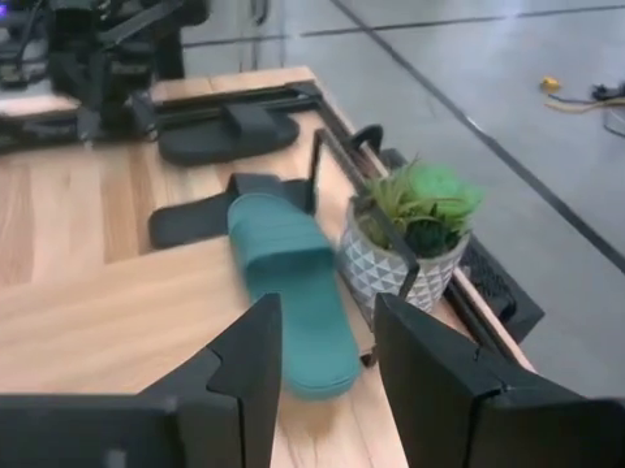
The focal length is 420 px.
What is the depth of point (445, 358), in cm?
7.0
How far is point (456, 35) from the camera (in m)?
3.34
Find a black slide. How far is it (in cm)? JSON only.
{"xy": [251, 131], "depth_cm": 67.8}
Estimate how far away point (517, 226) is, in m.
1.88
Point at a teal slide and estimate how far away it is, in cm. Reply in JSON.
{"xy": [283, 252], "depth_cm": 43.1}
